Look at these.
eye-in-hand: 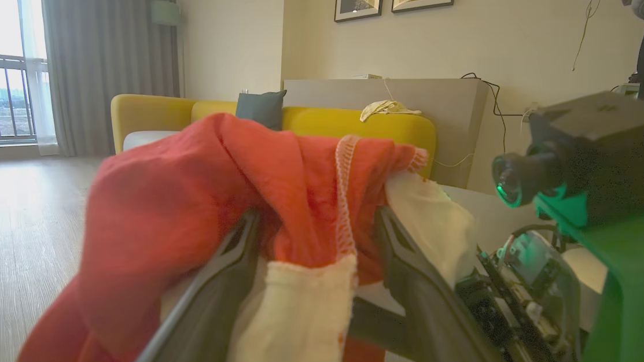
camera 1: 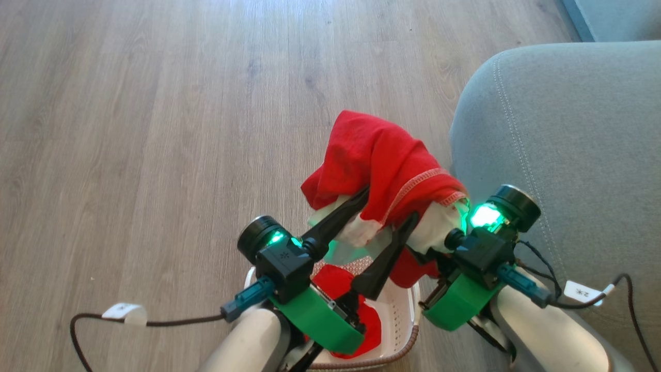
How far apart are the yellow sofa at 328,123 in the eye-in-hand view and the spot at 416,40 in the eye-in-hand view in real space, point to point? 2.7 feet.
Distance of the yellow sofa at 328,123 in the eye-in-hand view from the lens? 5.4 feet.
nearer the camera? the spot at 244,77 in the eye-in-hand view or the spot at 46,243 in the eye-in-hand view The spot at 46,243 in the eye-in-hand view.
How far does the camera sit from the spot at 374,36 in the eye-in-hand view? 6.5 feet.
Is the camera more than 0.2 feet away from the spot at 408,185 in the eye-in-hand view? Yes.
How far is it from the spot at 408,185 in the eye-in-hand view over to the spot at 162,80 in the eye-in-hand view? 12.7 feet.
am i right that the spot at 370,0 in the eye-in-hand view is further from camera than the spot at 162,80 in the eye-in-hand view No.
